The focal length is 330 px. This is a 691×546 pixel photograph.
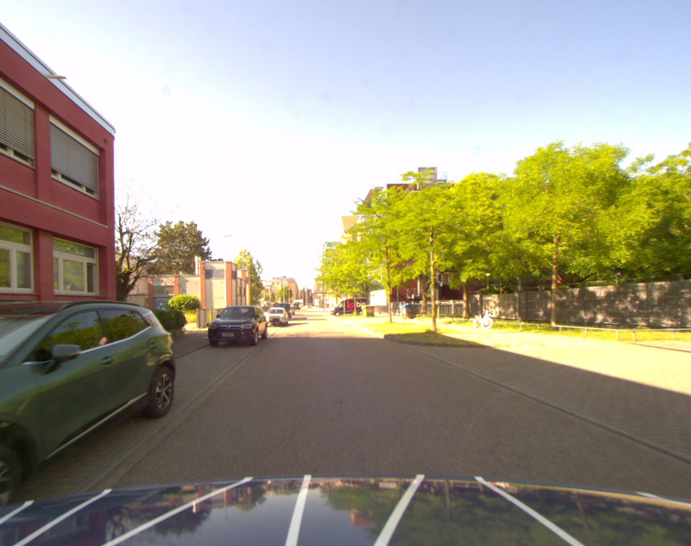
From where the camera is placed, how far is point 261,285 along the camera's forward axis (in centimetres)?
6878

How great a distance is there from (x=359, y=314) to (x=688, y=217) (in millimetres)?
28636

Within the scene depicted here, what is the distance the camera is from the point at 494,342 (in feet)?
40.1

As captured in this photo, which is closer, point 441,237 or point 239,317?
point 239,317

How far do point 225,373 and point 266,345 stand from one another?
6.12 metres

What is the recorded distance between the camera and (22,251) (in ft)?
28.5

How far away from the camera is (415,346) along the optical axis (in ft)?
41.7

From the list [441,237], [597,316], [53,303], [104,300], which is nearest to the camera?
[53,303]

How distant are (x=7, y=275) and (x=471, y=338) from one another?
1611 cm

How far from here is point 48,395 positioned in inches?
94.1

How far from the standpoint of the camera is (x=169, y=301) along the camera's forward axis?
33110mm

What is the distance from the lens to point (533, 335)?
14790 millimetres

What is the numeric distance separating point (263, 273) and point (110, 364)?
68.4 metres

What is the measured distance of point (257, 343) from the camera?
1272cm

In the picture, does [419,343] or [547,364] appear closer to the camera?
[547,364]

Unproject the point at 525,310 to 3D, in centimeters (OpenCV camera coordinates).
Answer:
(1328, 300, 2664)

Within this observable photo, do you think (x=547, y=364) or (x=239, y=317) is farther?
(x=239, y=317)

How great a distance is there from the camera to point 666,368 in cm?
806

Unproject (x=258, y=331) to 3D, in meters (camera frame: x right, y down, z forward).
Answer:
(-3.61, 2.39, 13.05)

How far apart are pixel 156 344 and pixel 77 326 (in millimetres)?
1420

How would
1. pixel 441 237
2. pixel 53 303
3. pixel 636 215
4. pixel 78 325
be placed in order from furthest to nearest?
1. pixel 441 237
2. pixel 636 215
3. pixel 53 303
4. pixel 78 325

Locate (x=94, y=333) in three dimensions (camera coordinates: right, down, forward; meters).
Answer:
(-2.72, 0.64, 3.26)

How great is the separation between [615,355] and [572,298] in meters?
13.9
